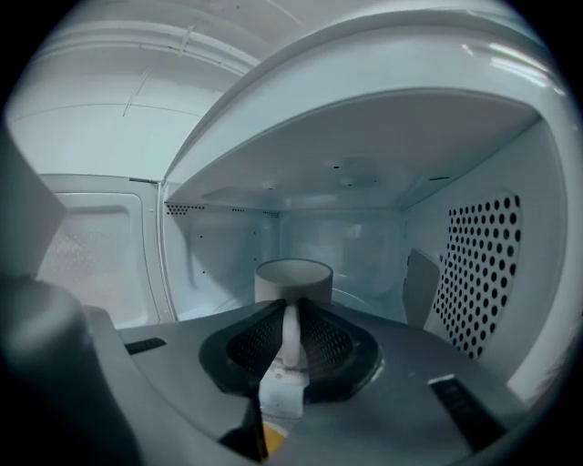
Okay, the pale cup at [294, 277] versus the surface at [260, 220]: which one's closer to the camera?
the pale cup at [294, 277]

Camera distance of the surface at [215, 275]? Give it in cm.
approximately 23.5 cm

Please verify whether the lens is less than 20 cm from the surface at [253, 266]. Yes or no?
no

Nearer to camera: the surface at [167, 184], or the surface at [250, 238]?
the surface at [167, 184]

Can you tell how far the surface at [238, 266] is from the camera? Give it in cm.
approximately 28.3 cm

